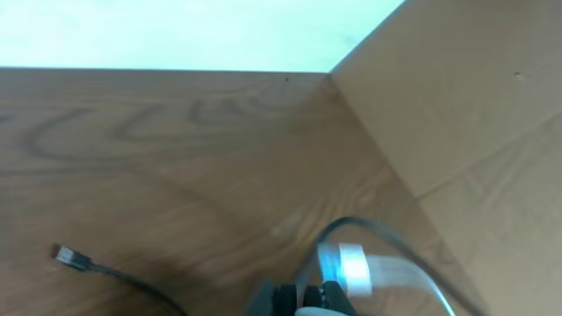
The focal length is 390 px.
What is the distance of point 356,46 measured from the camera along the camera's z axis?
3.350 ft

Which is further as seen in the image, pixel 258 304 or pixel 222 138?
pixel 222 138

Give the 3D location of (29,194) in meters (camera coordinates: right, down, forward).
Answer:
(-0.246, 0.036, 0.395)

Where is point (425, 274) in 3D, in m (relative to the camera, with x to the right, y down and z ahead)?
(0.310, 0.249, 0.821)

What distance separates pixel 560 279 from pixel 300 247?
0.653 meters

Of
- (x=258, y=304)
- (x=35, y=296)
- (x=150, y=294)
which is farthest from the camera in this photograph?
(x=150, y=294)

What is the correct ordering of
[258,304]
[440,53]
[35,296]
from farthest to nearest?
[440,53] → [35,296] → [258,304]

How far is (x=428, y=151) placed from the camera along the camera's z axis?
0.961 meters

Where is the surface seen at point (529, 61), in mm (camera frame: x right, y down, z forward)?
(527, -205, 803)

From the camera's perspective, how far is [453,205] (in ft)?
3.106

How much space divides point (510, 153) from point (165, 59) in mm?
747

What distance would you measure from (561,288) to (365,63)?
2.305 ft

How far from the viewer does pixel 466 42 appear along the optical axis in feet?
2.847

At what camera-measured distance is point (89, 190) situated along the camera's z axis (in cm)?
43.9

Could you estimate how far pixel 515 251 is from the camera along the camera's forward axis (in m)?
0.884

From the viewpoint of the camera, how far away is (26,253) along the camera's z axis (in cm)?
36.4

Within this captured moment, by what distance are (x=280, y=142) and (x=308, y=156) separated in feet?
0.231

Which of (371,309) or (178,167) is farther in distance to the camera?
(371,309)

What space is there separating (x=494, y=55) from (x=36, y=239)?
0.891 meters

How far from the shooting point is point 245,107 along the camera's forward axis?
0.736 m

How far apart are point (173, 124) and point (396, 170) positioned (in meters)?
0.633

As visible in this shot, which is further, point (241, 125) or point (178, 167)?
point (241, 125)

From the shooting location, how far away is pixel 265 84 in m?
0.837
